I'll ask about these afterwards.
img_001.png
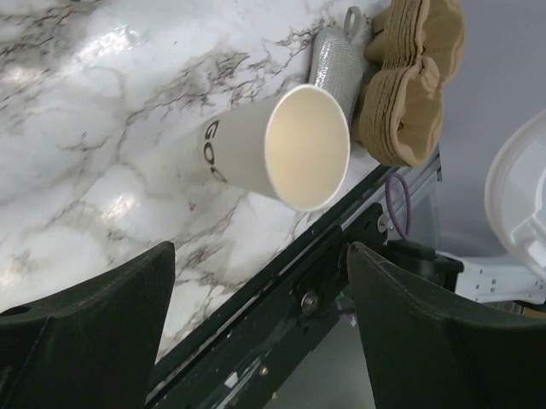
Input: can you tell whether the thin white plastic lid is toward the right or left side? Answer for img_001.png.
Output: Right
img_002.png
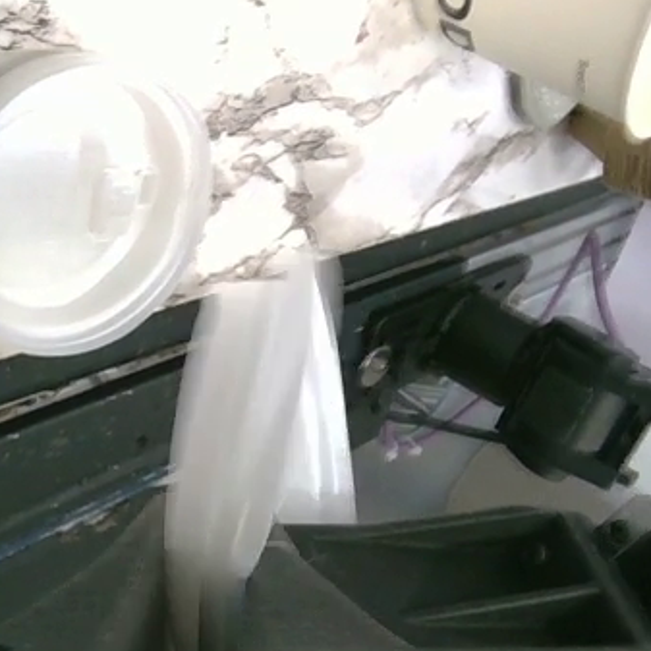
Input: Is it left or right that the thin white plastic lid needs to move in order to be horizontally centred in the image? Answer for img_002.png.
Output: Right
